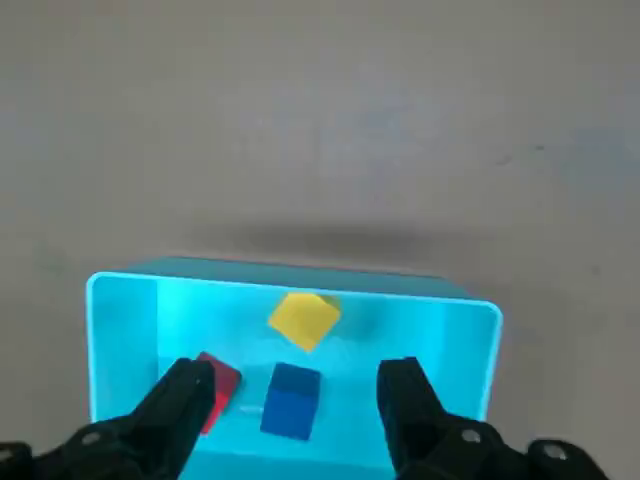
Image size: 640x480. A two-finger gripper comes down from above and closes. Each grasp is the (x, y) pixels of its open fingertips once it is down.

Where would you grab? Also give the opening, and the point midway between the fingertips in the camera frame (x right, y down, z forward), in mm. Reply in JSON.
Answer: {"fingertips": [[257, 390], [325, 405]], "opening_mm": 70, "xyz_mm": [-31, 154, 386]}

